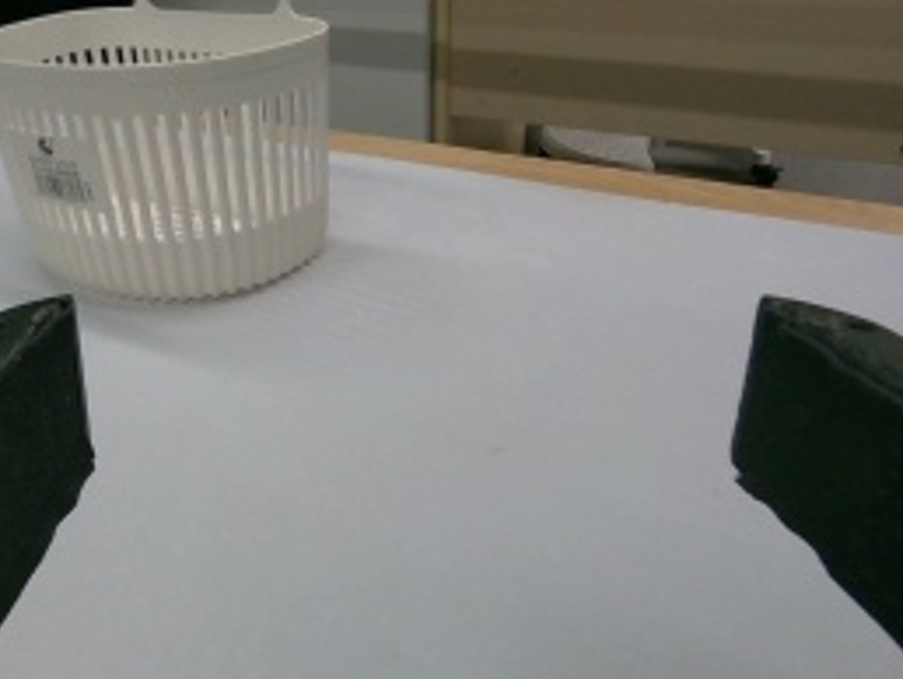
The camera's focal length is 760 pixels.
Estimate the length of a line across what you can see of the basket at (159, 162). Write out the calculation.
Actual span ~ 14.2 cm
Edge pixels: (3, 164), (326, 49)
Apparent span = sqrt((326 - 3)**2 + (164 - 49)**2) = 343 px
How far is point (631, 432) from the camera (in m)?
0.235
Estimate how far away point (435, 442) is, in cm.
23.6
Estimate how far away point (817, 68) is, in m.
1.211
